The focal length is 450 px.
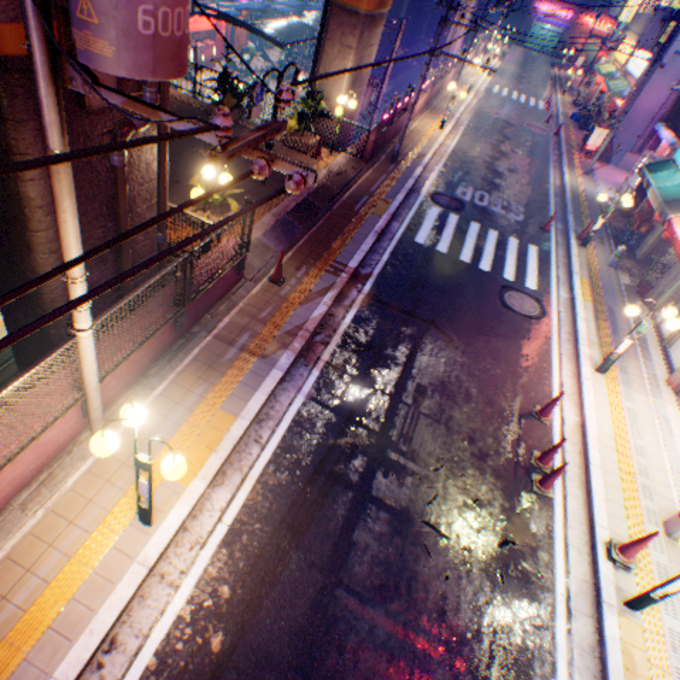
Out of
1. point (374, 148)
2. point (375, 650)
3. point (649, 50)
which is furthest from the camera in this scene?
point (649, 50)

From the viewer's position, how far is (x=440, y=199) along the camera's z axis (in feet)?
58.8

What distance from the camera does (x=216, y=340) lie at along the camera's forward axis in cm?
913

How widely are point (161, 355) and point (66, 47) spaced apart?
575cm

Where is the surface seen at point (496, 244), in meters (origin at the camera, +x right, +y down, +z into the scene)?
(5.41, -3.36, 16.22)

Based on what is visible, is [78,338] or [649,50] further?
[649,50]

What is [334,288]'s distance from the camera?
11.5 metres

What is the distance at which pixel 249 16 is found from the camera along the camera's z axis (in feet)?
150

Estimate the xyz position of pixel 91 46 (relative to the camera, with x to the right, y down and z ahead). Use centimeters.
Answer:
(-167, -197, 288)

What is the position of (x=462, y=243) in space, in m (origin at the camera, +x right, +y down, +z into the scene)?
(4.09, -3.30, 15.62)

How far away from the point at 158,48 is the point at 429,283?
10954 mm

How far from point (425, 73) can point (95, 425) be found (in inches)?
639

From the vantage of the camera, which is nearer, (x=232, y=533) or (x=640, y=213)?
(x=232, y=533)

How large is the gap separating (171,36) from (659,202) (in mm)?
15929

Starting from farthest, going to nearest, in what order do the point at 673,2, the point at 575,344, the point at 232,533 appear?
the point at 673,2 → the point at 575,344 → the point at 232,533

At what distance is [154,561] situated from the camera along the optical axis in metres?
6.00

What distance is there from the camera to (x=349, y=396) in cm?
931

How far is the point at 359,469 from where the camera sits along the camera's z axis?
8.16 m

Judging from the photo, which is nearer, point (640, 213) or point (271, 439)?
point (271, 439)

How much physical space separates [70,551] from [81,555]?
0.16 meters

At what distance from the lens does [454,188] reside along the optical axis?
755 inches

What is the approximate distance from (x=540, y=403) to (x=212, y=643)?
8270 mm

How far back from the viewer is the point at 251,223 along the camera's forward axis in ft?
30.2
